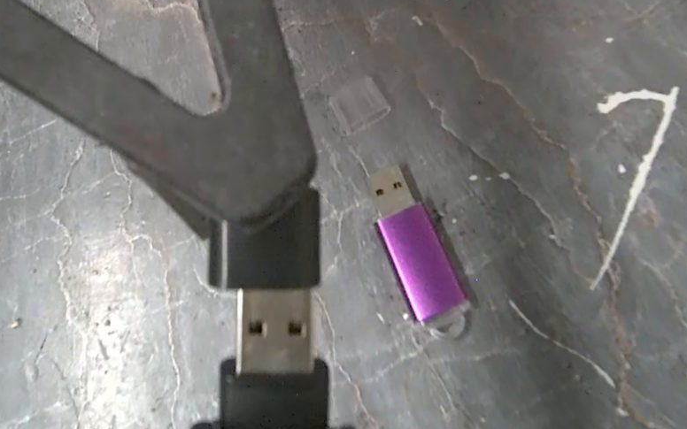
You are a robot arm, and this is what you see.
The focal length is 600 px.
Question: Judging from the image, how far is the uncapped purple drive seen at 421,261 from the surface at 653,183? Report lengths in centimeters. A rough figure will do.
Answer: 8 centimeters

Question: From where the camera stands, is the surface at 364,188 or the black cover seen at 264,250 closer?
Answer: The black cover seen at 264,250

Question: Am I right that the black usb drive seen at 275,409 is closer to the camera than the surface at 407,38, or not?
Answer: Yes

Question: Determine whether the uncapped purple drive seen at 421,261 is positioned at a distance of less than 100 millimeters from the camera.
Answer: No

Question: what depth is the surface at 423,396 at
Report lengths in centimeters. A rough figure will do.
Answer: 19 centimeters

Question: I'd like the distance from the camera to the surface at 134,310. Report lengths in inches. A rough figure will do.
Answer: 8 inches

